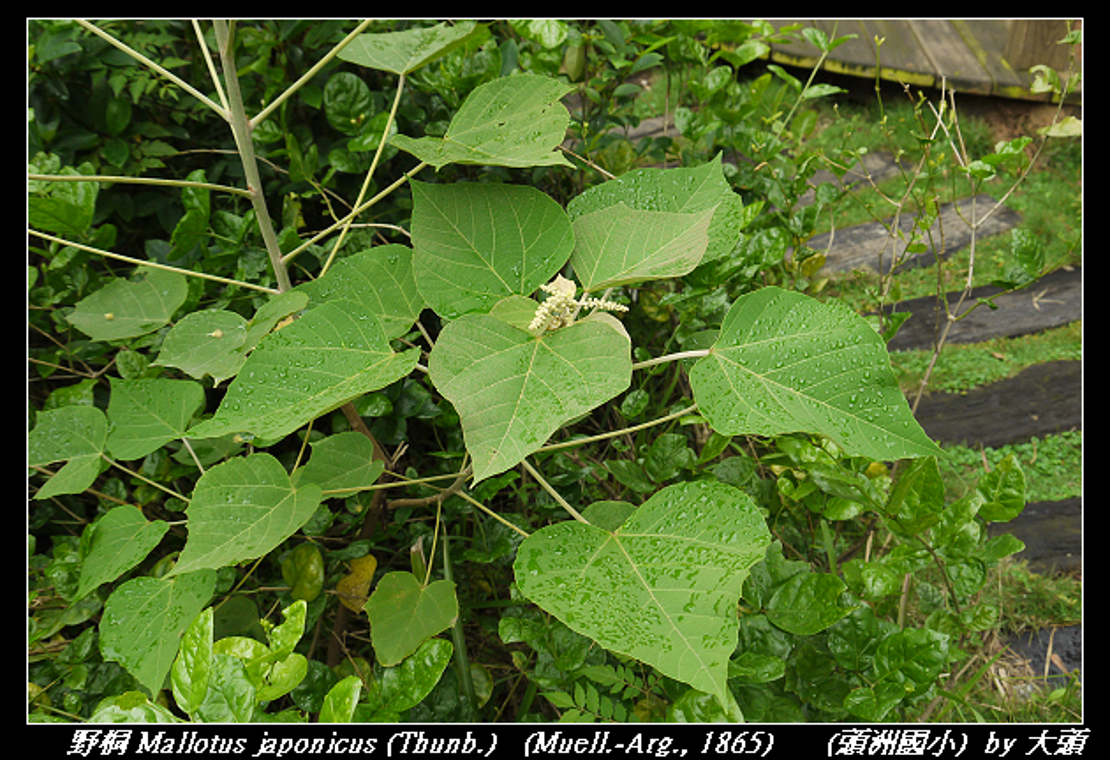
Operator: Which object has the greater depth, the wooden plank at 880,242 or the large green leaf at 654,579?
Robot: The wooden plank is the farther one.
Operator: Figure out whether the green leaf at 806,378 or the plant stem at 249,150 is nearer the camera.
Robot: Should be the green leaf.
